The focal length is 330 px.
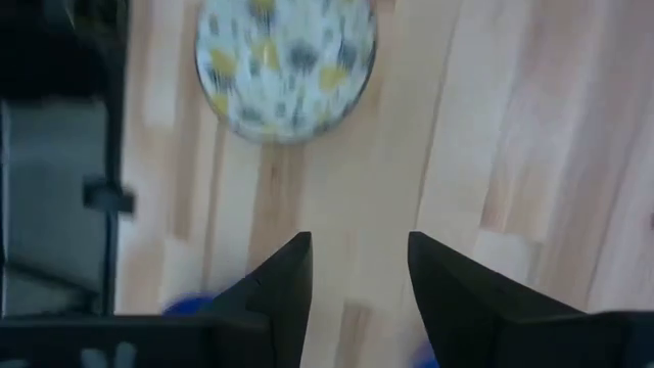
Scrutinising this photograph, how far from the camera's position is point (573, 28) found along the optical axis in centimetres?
21.0

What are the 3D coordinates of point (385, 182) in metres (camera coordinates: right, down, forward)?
(0.043, -0.003, 0.251)

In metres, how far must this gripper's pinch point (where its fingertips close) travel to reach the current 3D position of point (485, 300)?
0.050

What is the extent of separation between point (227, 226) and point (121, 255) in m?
0.125

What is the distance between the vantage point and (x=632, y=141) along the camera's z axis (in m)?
0.209

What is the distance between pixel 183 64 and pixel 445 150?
0.228 m

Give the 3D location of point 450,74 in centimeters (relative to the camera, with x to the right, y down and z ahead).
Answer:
(8.5, -7.8, 23.2)

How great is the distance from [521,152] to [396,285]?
0.131 meters

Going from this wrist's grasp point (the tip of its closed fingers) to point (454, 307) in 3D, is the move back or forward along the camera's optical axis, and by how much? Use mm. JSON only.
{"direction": "back", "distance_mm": 34}

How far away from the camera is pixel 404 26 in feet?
0.775

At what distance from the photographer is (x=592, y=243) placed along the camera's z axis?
220 mm

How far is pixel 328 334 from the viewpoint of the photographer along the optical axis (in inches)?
10.86

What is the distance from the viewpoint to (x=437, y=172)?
24.1cm

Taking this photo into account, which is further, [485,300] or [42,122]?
[42,122]

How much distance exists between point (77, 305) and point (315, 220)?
28.1 cm

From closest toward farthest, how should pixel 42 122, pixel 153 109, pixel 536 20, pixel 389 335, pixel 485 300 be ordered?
pixel 485 300
pixel 536 20
pixel 389 335
pixel 153 109
pixel 42 122

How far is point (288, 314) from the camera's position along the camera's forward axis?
0.072 m

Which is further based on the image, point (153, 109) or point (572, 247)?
point (153, 109)

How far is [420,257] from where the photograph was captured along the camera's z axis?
0.094 metres

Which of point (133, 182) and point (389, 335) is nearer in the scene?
point (389, 335)

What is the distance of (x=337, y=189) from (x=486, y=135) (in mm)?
114

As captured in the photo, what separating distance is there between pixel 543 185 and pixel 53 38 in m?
0.441

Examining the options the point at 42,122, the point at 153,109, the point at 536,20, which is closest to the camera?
the point at 536,20

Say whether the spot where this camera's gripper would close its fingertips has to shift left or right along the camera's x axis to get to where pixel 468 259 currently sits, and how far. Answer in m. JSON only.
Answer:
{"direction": "right", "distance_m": 0.025}

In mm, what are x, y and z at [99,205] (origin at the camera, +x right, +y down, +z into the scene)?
(-225, 20, 324)

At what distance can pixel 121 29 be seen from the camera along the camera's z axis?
296 millimetres

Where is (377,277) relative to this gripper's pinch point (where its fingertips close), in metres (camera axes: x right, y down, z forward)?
(0.028, 0.053, 0.151)
